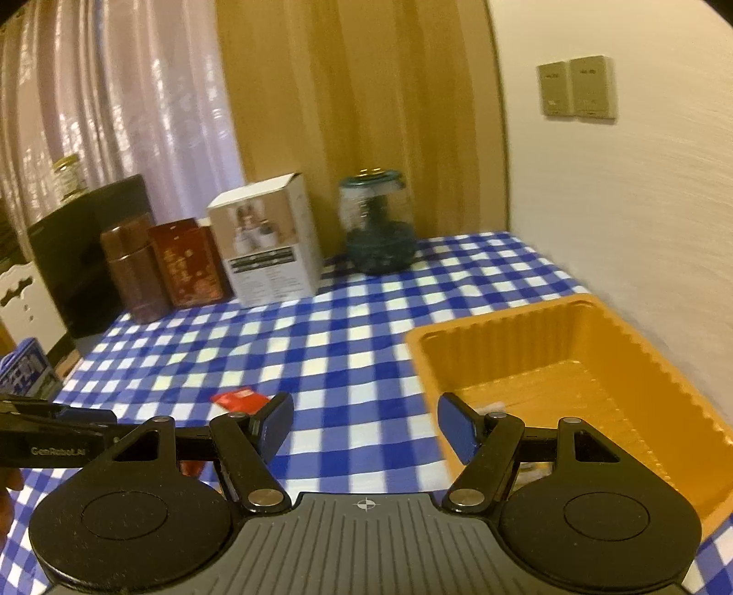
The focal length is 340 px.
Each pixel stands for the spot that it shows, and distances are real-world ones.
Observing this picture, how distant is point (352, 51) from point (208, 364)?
1.874 feet

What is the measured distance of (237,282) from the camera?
0.537 meters

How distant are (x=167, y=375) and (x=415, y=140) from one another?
0.573 m

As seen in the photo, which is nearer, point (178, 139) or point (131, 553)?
point (131, 553)

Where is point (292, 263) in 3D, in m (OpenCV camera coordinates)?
(-0.108, -0.080, 0.519)

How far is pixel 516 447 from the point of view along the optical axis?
0.243 ft

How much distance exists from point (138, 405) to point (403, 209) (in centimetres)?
48.8

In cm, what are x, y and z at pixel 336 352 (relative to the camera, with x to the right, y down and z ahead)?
(-3.2, 4.6, 41.5)

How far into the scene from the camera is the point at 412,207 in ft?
2.097

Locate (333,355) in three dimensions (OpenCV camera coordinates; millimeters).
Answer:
(-36, 49, 409)

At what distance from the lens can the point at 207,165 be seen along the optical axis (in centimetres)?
132.2

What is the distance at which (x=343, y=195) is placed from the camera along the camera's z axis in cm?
52.7

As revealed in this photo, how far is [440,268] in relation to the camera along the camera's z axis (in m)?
0.564

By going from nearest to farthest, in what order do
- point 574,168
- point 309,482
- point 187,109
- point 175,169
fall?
point 309,482 < point 574,168 < point 187,109 < point 175,169

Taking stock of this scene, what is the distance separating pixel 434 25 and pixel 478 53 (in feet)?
0.325

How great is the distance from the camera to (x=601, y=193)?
0.360 m

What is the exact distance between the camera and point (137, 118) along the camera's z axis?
115.2cm

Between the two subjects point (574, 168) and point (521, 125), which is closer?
point (574, 168)

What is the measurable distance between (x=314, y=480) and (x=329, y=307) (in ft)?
0.954

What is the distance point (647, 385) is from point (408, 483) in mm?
226

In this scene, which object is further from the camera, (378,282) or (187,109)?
(187,109)

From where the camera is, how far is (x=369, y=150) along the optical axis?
577mm

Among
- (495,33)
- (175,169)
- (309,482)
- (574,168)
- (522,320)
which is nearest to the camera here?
(309,482)
